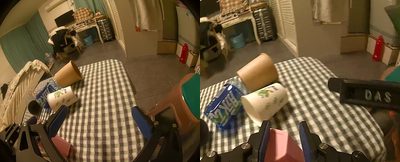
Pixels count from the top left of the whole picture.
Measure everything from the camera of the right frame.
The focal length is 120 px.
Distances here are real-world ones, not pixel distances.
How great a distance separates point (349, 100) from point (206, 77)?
6.679ft

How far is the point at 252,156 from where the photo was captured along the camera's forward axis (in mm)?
60

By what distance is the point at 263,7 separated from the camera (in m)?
1.84

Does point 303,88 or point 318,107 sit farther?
point 303,88

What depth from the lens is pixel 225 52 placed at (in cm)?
162.3

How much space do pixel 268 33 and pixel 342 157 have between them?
2.35 metres

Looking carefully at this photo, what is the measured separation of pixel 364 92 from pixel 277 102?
0.545 feet

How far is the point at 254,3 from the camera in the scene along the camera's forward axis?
1.77 m

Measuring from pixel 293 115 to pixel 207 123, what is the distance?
22.9 centimetres

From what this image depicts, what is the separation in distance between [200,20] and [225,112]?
173.3cm

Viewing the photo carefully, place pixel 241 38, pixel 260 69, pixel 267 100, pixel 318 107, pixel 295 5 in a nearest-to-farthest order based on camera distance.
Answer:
pixel 267 100 → pixel 318 107 → pixel 260 69 → pixel 295 5 → pixel 241 38

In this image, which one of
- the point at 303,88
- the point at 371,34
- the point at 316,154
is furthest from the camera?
the point at 371,34

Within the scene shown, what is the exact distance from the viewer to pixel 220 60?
184.9 cm

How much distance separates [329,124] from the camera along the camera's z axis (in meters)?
0.21

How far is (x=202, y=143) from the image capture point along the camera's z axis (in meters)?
0.16

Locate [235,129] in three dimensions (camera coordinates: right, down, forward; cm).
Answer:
(-14.1, 10.4, 21.0)

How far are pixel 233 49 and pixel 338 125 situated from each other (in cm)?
257.1

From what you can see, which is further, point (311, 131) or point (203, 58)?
point (203, 58)

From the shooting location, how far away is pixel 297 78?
338 mm

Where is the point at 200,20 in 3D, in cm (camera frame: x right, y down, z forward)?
(-129.6, -90.5, 100.0)

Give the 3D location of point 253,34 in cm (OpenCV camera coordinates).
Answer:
(-97.8, -103.7, 225.9)

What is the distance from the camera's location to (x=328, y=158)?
60mm
